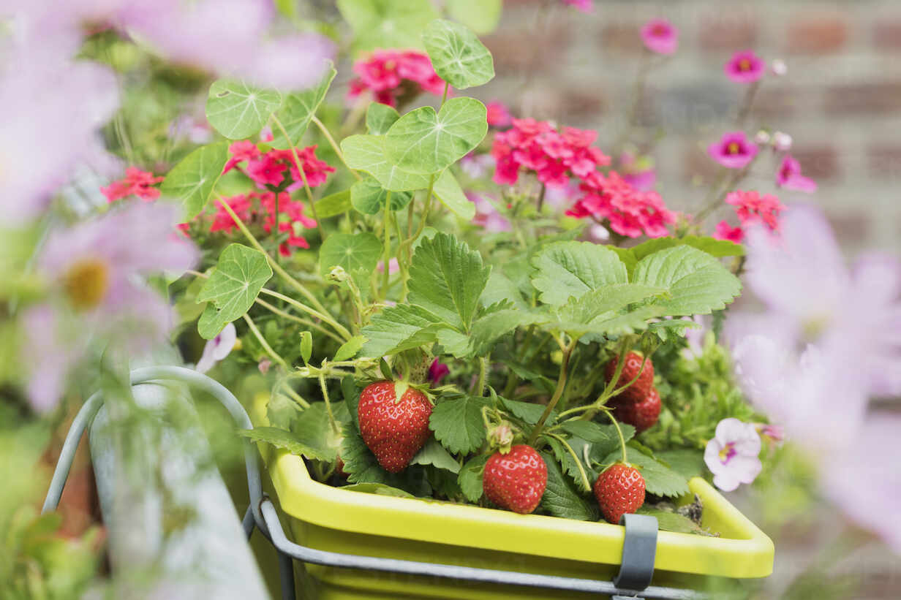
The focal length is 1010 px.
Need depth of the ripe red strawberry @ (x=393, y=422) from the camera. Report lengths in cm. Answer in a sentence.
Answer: The range from the camera to the ripe red strawberry @ (x=393, y=422) is 42.9 cm.
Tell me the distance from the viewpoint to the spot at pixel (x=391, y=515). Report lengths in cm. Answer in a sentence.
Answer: The range from the camera to the spot at pixel (x=391, y=515) is 40.7 cm.
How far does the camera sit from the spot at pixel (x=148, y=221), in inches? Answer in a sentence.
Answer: Looking through the camera, the spot at pixel (x=148, y=221) is about 8.6 in away.
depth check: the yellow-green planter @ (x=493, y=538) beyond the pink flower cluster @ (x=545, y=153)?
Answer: no
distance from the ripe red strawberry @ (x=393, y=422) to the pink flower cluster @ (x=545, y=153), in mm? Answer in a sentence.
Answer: From the ripe red strawberry @ (x=393, y=422) to the pink flower cluster @ (x=545, y=153) it is 198 mm.
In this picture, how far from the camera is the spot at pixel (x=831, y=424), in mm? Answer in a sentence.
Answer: The spot at pixel (x=831, y=424) appears at a camera distance of 216 mm.
